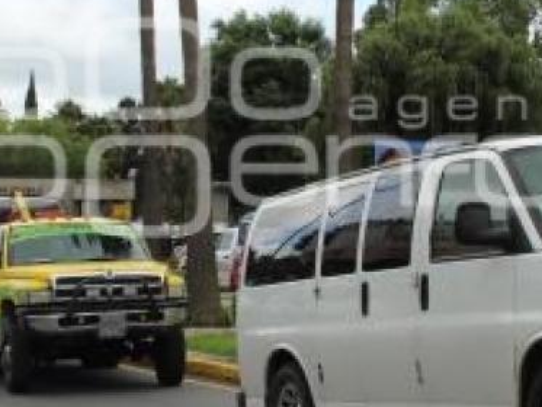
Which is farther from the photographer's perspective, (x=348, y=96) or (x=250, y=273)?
(x=348, y=96)

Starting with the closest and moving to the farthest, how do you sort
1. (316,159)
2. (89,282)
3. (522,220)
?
1. (522,220)
2. (89,282)
3. (316,159)

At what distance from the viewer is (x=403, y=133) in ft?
154

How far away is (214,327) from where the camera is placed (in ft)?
76.4

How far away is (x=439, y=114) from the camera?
151 feet

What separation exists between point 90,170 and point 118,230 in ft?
189

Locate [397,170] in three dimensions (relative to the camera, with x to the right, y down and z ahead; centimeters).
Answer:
(79, -20, 962)

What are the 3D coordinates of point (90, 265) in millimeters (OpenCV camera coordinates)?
(-2009, 686, 17426)

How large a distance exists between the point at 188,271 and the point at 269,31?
156 feet

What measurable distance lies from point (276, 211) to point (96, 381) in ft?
23.0

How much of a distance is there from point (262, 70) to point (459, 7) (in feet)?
52.0

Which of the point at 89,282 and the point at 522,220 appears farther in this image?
the point at 89,282

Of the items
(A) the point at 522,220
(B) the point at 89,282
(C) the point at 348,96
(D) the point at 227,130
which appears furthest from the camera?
(D) the point at 227,130

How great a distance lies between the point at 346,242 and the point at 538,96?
1523 inches

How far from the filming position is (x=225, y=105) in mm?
69268

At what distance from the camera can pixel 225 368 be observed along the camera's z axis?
17642 mm

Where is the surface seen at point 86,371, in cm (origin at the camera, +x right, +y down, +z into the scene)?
(-225, 205, 1916)

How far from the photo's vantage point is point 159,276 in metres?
17.1

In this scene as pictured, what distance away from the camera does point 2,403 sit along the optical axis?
625 inches

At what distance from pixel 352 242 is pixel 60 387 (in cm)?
812

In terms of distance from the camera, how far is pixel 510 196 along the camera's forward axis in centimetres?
826

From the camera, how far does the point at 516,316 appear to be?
7968mm

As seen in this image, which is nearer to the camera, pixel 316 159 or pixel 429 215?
pixel 429 215
